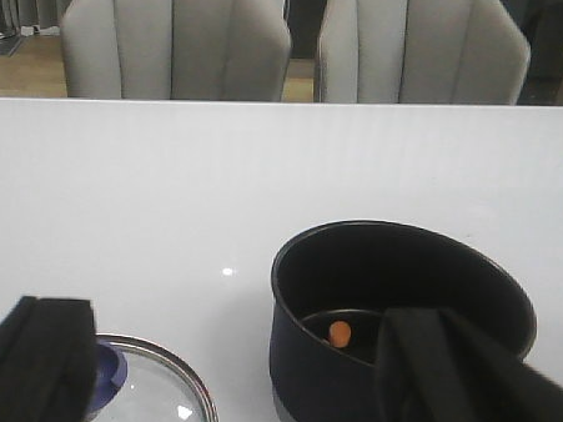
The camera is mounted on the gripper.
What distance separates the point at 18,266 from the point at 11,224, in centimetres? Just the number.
7.4
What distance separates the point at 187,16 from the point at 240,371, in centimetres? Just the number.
106.0
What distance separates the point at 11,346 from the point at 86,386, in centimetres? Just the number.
1.7
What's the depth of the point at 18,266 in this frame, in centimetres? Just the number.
53.1
